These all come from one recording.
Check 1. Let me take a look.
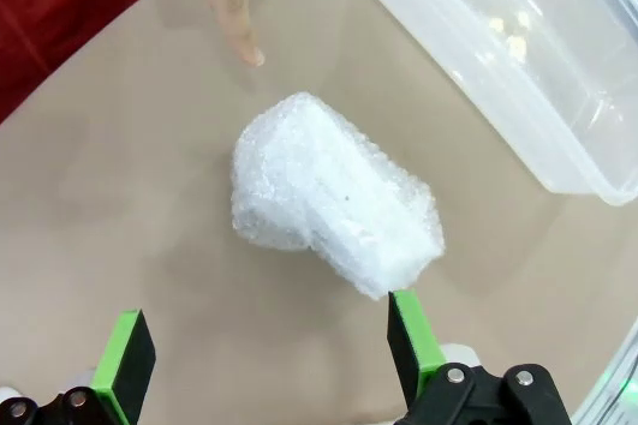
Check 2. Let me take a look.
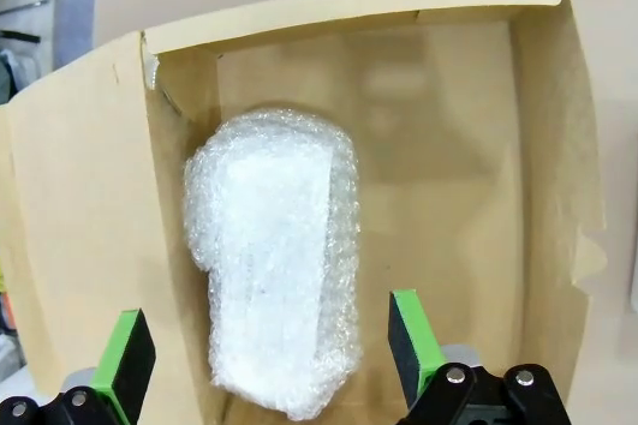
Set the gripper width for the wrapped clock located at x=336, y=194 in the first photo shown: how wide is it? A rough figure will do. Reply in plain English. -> Looks like 86 mm.
